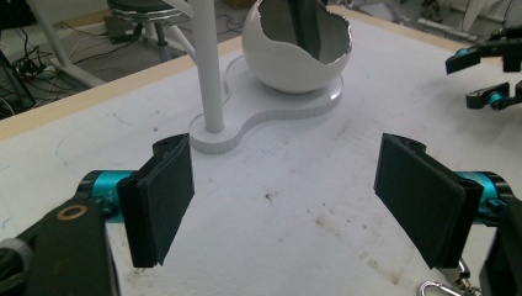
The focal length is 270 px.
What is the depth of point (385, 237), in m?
0.22
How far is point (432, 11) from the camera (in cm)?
235.7
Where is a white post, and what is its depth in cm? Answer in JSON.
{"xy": [203, 21], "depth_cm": 21.0}
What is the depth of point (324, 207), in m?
0.24
